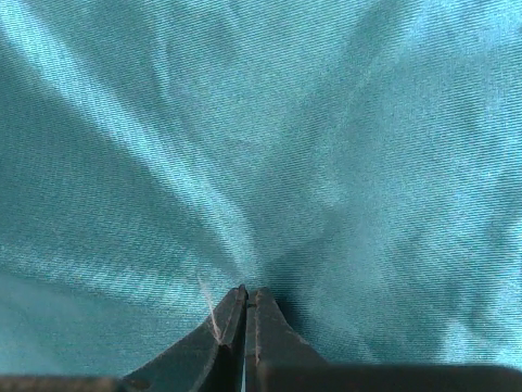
Please say distance from gripper finger tip until the cloth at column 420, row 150. Reply in plain English.
=> It measures 6.8 centimeters.
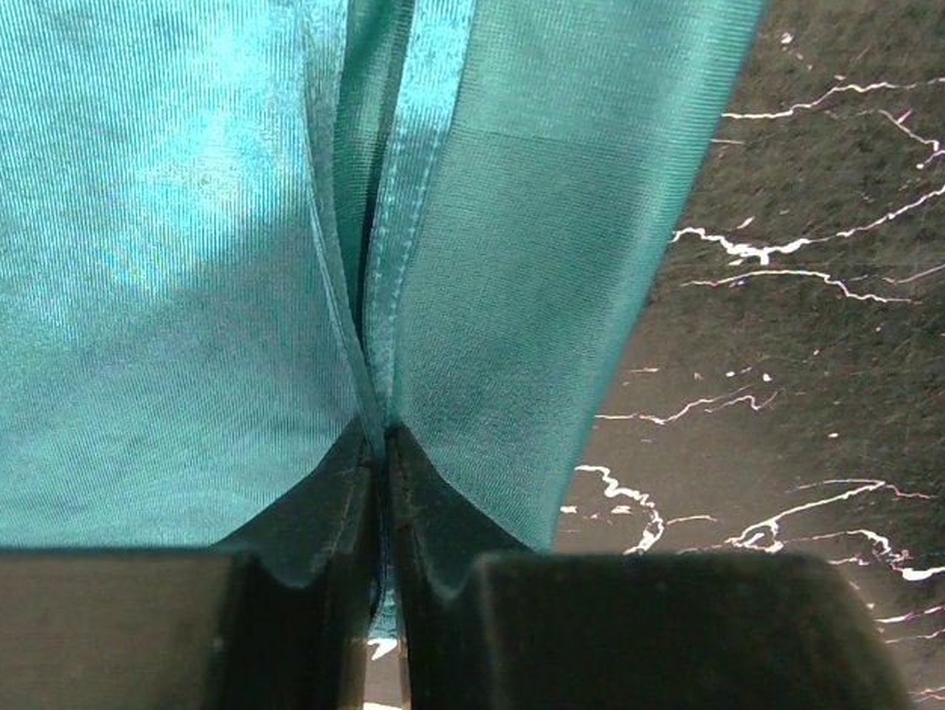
Please say distance from gripper finger tip until the cloth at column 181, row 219. Reply in plain English.
=> It measures 6.3 centimeters.
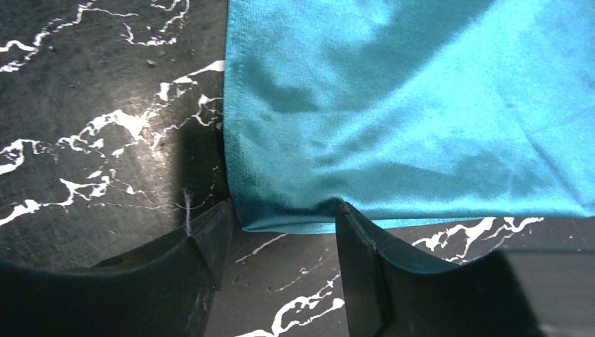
Please say distance from gripper finger tip until the cloth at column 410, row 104. Reply in plain English.
=> It measures 8.5 centimeters.
